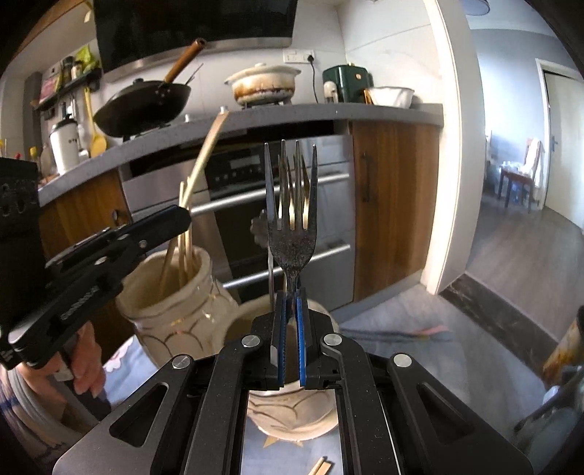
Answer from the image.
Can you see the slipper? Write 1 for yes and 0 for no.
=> 0
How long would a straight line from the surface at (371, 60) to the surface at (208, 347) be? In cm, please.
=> 124.7 cm
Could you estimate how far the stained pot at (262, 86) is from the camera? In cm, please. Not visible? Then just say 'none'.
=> 58.7 cm
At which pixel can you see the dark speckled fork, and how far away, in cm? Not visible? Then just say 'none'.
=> (292, 244), 13.9 cm
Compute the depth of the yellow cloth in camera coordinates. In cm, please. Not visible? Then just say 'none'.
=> none
